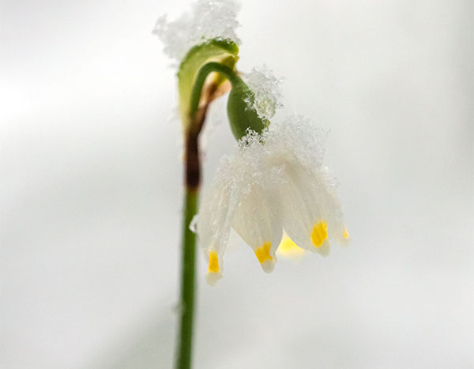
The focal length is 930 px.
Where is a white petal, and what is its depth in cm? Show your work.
Pixel: (215, 223)
Opposite edges: (210, 283), (224, 164)
Apparent size = √((224 − 210)² + (283 − 164)²) = 120 px
Physical size ≈ 1.7 cm
Distance = focal length × physical size / apparent size = 930 × 1.7 / 120 = 13.2 cm
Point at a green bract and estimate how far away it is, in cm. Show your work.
Pixel: (195, 65)
Opposite edges: (179, 114), (223, 40)
Apparent size = √((223 − 179)² + (114 − 40)²) = 86 px
Physical size ≈ 1.3 cm
Distance = focal length × physical size / apparent size = 930 × 1.3 / 86 = 14.1 cm
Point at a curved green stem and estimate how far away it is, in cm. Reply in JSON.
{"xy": [202, 80], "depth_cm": 13.6}
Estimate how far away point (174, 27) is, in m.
0.144
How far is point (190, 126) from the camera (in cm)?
14.0
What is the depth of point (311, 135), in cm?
13.1
